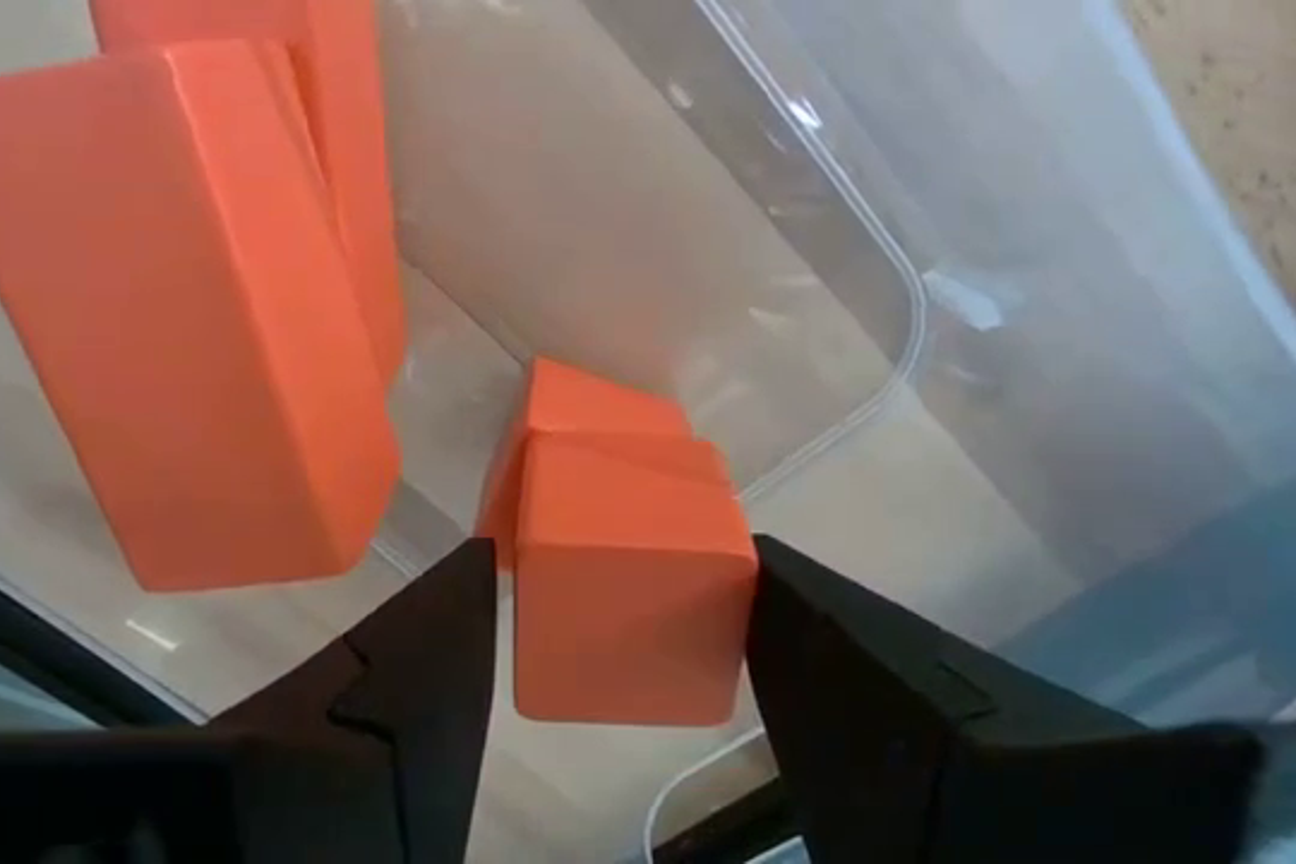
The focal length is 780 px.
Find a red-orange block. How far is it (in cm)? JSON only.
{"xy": [123, 166], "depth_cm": 7.4}
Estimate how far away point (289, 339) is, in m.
0.087
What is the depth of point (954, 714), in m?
0.061
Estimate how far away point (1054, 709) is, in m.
0.061
